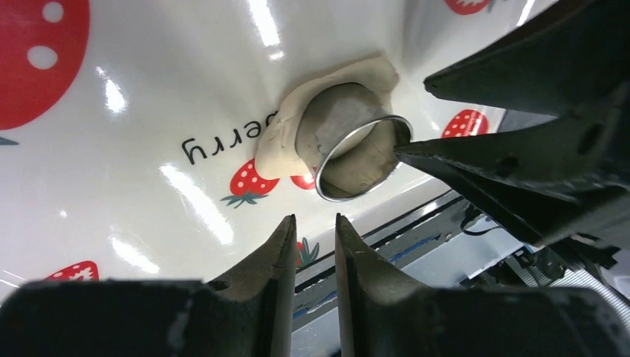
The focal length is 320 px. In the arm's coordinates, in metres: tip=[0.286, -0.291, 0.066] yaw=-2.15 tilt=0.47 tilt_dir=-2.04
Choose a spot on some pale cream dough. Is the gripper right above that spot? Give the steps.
Pale cream dough: at (371, 72)
Going straight down, the gripper lands at: (277, 156)
Offset right in the picture ~ 0.058 m
Offset up in the picture ~ 0.034 m
Picture right, in the arm's axes = (cos(yaw), sin(yaw)) = (cos(-2.15), sin(-2.15)) = (-0.547, -0.837)
Picture up, in the arm's axes = (-sin(yaw), cos(yaw)) = (0.837, -0.547)
Move = offset right * picture right + offset up * picture up = 0.058 * (-0.547, -0.837) + 0.034 * (0.837, -0.547) = (-0.003, -0.067) m
New position = tip + move = (0.286, -0.291) + (-0.003, -0.067) = (0.283, -0.358) m
Length of the move = sqrt((-0.003)**2 + (-0.067)**2) = 0.067 m
Lined up (within 0.02 m)? 0.067 >= 0.02, so no
